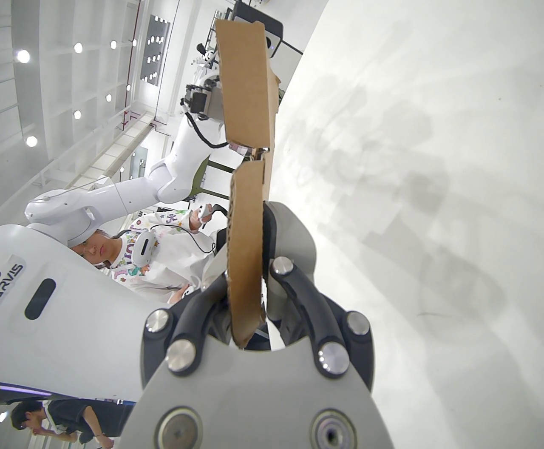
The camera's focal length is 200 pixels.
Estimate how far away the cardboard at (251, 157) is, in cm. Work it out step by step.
True span ~ 12.9 cm
Edges: (245, 22), (260, 324)
Apparent span = sqrt((260 - 245)**2 + (324 - 22)**2) = 302 px
Depth = focal length * true span / apparent span = 200 * 12.9 / 302 = 8.5 cm
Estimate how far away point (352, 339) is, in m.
0.063
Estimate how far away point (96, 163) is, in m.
4.850
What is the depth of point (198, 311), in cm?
6.8
